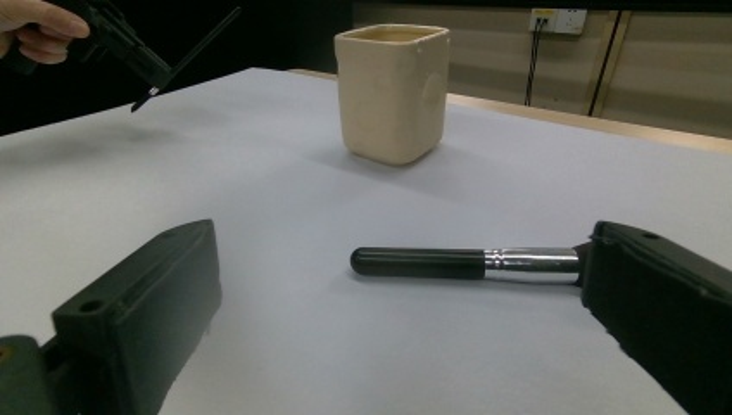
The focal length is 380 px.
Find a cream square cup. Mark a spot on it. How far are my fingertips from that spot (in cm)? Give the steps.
Where the fingertips would meet: at (395, 235), depth ≈ 11.2 cm
Cream square cup: at (392, 56), depth ≈ 28.7 cm
Forward = object depth − fingertip depth = 28.7 − 11.2 = 17.5 cm
Right of the fingertips ≈ 1.2 cm
Down from the fingertips ≈ -12.4 cm
Total distance = √(forward² + right² + down²) = √(17.5² + 1.2² + (-12.4)²) = 21.5 cm
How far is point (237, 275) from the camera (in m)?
0.238
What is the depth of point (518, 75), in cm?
141.0
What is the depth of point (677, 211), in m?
0.269
